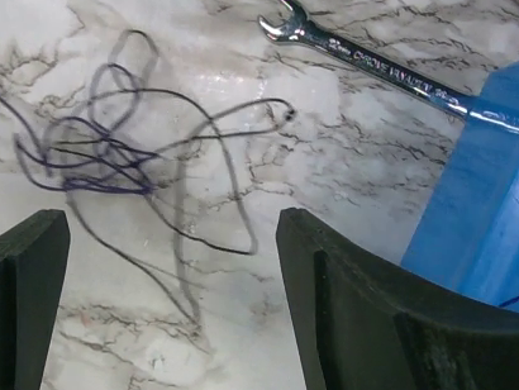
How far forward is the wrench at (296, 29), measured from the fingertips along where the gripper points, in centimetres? 14.0 centimetres along the approach axis.
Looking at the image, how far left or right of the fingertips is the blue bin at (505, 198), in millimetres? About 96 millimetres right, I think.
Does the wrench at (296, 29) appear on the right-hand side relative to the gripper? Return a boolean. true
